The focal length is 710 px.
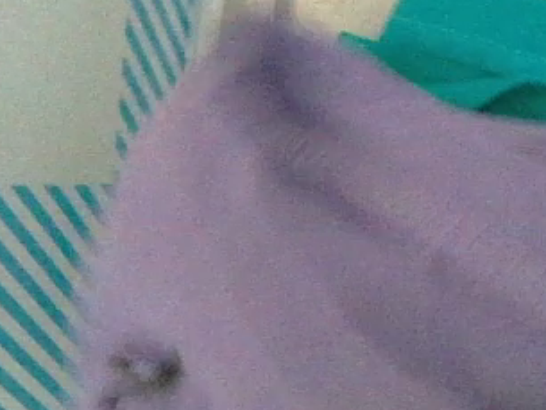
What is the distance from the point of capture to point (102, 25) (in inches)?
8.86

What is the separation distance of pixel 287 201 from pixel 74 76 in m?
0.135

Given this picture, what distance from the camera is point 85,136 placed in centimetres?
22.4

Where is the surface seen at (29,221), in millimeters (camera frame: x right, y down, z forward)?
(-72, 5, 210)

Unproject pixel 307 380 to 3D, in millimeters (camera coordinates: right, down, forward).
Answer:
(5, 25, 97)

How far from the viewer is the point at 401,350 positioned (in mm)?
95

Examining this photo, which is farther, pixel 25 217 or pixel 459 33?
pixel 25 217

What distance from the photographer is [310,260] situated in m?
0.100

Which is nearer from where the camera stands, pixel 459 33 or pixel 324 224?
pixel 324 224

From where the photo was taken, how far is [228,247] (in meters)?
0.105

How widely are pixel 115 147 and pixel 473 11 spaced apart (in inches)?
5.42

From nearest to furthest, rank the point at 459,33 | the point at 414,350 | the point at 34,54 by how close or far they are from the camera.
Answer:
1. the point at 414,350
2. the point at 459,33
3. the point at 34,54

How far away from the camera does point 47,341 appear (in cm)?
22.1

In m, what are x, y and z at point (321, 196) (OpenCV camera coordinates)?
(0.007, -0.001, 0.103)

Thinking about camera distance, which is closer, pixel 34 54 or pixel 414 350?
pixel 414 350

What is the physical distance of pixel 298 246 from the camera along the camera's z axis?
10.1 centimetres

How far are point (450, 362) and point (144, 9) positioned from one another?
181 mm

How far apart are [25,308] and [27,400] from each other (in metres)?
0.031

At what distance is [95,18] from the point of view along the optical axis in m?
0.222

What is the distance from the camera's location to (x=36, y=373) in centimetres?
21.9

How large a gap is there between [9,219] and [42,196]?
1.3 centimetres

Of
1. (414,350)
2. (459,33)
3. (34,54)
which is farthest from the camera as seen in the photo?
(34,54)

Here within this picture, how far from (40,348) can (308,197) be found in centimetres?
14.8
